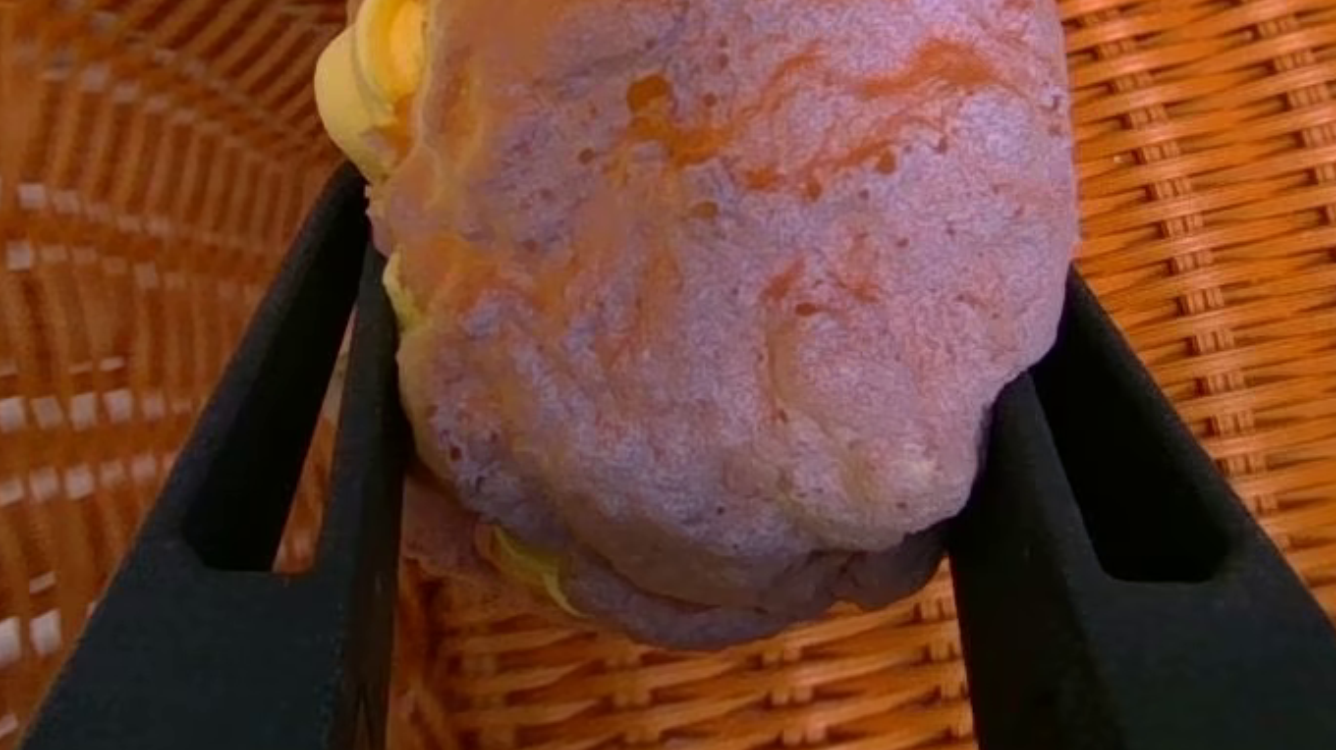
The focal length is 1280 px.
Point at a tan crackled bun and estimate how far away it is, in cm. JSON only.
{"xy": [702, 46], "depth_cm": 8.7}
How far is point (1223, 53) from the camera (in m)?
0.193
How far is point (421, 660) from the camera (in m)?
0.195
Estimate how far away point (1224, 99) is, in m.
0.192
